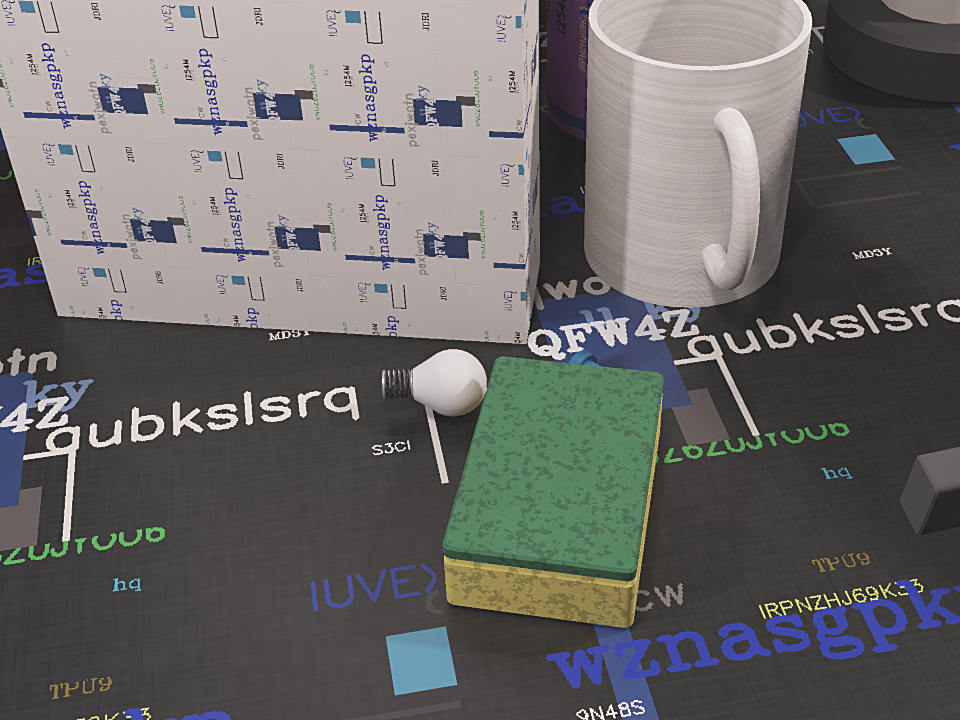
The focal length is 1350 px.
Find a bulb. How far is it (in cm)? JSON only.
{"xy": [440, 383], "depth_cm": 51.4}
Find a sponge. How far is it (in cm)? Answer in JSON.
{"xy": [556, 492], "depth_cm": 45.6}
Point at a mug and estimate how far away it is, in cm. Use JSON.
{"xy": [688, 142], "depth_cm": 52.4}
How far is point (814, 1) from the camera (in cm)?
78.7
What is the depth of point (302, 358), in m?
0.560
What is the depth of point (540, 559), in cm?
43.4
